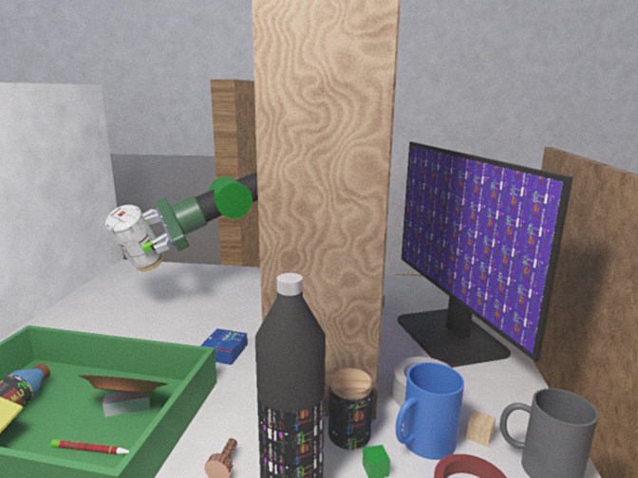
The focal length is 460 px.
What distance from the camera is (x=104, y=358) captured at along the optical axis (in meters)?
0.87

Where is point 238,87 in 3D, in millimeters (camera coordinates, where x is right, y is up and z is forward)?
(-377, 711, 2134)

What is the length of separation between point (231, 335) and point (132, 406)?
0.25 metres

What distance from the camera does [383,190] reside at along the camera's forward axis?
0.64 metres

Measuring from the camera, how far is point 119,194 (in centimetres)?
257.9

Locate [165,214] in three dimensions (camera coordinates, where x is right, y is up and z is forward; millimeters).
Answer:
(-332, 52, 980)

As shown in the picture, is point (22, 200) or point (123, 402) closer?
point (123, 402)

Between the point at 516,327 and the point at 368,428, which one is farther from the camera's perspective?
the point at 516,327

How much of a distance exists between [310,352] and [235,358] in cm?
43.6

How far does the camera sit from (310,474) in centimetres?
59.0

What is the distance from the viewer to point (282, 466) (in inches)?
22.64

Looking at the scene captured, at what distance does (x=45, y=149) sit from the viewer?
43.01 inches

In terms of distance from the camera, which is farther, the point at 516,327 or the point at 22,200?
the point at 22,200

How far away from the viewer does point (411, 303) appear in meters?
1.19

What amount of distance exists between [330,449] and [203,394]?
0.24m

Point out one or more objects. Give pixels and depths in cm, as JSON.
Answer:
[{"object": "block", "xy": [125, 403], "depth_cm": 75.8}, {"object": "mug", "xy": [431, 411], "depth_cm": 66.1}, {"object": "cube", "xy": [376, 462], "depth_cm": 64.0}, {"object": "jar", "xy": [350, 409], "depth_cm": 67.1}]

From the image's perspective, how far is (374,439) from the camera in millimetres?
723

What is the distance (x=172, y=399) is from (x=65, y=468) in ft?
0.53
